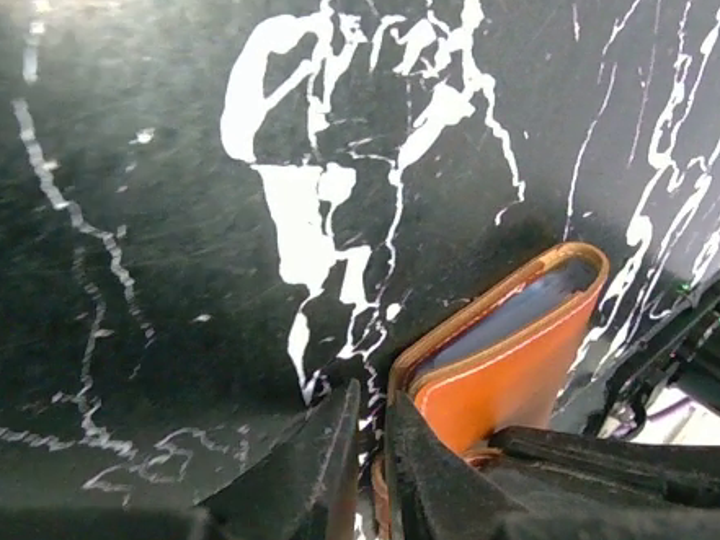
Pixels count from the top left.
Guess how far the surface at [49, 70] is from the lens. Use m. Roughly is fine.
0.07 m
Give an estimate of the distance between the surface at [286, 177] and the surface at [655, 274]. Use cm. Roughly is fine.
23 cm
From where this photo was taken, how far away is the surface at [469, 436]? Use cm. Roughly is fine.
18 cm
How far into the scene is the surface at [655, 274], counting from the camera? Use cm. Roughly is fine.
28 cm
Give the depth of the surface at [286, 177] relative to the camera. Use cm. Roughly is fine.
10 cm
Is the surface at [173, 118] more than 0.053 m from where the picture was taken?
yes
